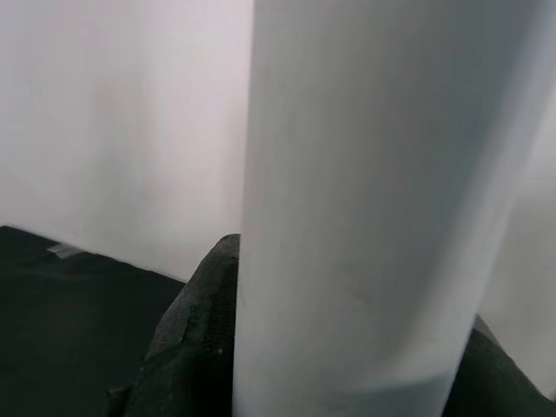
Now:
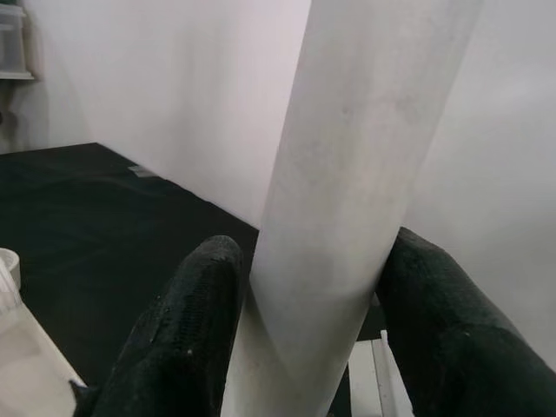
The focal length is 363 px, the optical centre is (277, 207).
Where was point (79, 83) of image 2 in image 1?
out of view
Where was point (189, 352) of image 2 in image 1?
on the gripper
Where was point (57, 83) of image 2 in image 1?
out of view
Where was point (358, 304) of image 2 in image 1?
on the gripper
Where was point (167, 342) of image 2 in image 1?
on the gripper
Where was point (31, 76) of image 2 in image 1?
out of view
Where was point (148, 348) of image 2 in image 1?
on the gripper
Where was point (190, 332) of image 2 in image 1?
on the gripper
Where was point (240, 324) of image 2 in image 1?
on the gripper
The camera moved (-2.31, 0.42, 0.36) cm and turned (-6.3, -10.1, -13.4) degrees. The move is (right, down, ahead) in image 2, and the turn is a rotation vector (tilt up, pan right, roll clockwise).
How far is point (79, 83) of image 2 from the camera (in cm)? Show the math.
Match in image 1: out of view, so can't triangulate
Depth by eye ≈ 80.4 cm
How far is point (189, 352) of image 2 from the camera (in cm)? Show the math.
Match in image 1: it moves with the camera, so can't triangulate
Depth by eye ≈ 5.9 cm
